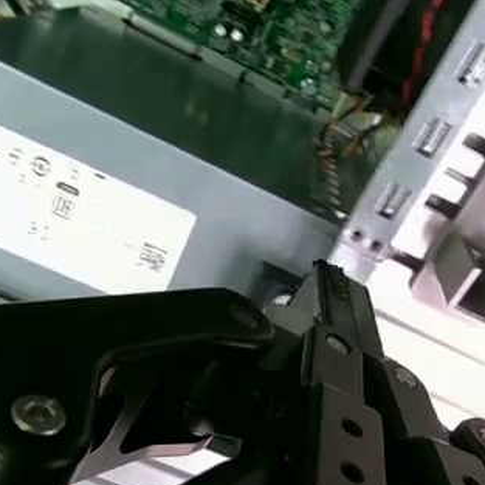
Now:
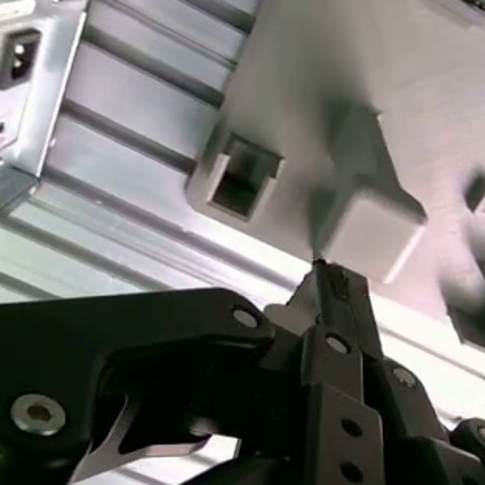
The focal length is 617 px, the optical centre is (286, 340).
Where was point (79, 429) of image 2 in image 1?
on the gripper
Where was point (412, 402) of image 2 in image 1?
on the gripper
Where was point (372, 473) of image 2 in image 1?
on the gripper
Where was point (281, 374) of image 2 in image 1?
on the gripper
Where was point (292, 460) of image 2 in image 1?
on the gripper
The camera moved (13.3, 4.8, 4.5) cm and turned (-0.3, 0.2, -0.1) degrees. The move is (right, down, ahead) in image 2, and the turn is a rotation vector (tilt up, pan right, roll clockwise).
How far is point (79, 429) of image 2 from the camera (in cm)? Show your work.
In image 1: it moves with the camera, so can't triangulate
Estimated depth: about 7.8 cm
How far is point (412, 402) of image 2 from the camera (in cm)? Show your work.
In image 1: it moves with the camera, so can't triangulate
Estimated depth: about 12.3 cm
